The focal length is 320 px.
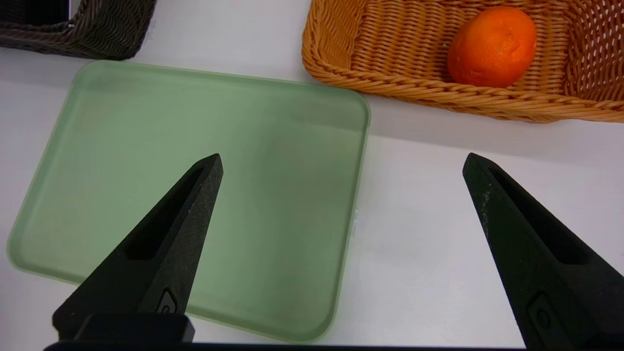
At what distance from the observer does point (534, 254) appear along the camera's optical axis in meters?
0.078

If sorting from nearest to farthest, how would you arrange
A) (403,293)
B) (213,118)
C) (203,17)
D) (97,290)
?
1. (97,290)
2. (403,293)
3. (213,118)
4. (203,17)

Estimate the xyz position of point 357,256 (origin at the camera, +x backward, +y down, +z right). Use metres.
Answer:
(-0.318, 0.079, 0.043)

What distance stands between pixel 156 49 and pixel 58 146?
174 mm

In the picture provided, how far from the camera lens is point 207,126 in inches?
14.72

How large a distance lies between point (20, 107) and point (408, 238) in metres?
0.521

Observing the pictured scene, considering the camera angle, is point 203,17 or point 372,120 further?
point 203,17

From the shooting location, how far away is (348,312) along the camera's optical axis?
1.004 ft

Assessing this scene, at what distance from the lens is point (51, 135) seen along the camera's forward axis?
0.390 m

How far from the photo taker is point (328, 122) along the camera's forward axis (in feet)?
1.167

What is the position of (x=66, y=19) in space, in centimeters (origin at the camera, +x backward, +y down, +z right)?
(-41.6, -21.0, -33.0)

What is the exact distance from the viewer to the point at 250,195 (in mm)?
346

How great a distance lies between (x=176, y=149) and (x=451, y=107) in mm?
311

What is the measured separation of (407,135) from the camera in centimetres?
34.3

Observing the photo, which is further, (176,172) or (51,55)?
(51,55)

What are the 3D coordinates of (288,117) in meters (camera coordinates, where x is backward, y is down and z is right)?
(-0.363, -0.069, -0.030)

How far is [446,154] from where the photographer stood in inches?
13.10

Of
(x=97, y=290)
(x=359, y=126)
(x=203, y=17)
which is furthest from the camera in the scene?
(x=203, y=17)

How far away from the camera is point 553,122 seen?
32.5 cm

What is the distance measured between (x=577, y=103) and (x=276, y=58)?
0.303m

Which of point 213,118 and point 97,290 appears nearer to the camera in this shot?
point 97,290

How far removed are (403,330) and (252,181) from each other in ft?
0.699

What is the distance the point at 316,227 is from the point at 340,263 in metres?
0.043
